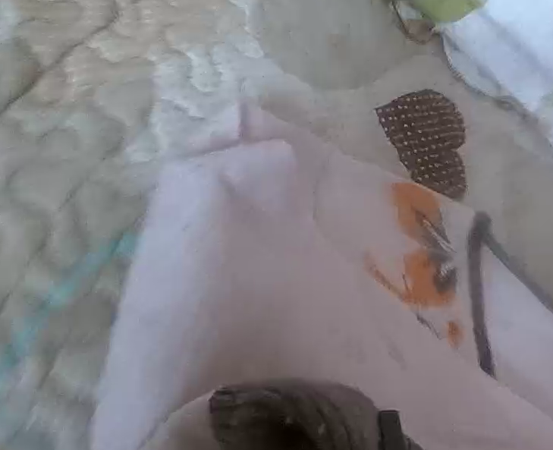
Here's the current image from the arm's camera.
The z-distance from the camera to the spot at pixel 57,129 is 15 cm.
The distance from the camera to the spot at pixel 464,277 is 23 cm.
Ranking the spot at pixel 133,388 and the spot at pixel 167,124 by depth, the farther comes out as the spot at pixel 167,124.
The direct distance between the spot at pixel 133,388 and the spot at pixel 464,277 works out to 17 cm.
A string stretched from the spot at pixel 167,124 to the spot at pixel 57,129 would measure 4 cm.
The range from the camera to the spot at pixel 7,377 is 12 cm.
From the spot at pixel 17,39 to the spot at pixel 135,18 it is 5 cm.
